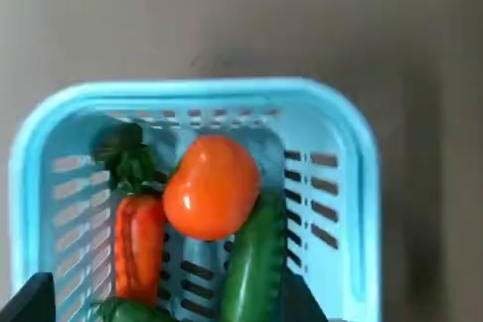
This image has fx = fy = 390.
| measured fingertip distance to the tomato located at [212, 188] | 13 centimetres |
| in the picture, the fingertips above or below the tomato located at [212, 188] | below |
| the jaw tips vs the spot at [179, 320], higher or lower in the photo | higher |
